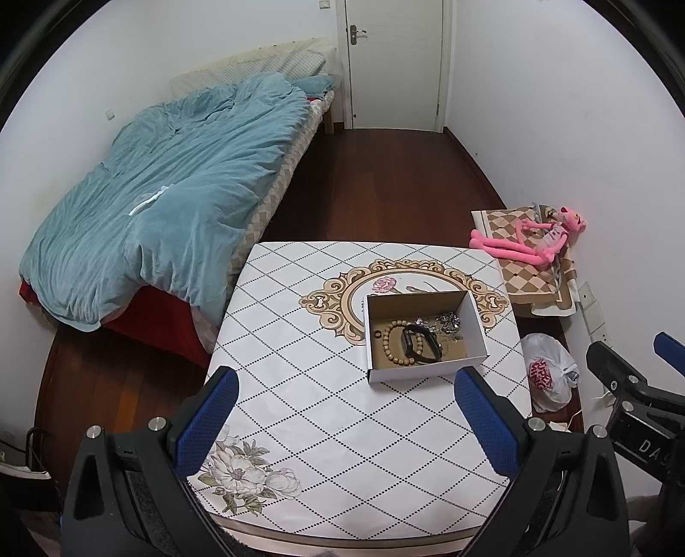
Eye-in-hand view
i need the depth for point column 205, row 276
45.2 cm
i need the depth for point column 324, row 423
36.2 cm
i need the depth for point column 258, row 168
65.2 cm
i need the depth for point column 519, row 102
84.2 cm
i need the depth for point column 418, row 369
35.5 cm
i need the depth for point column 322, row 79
147.5 cm
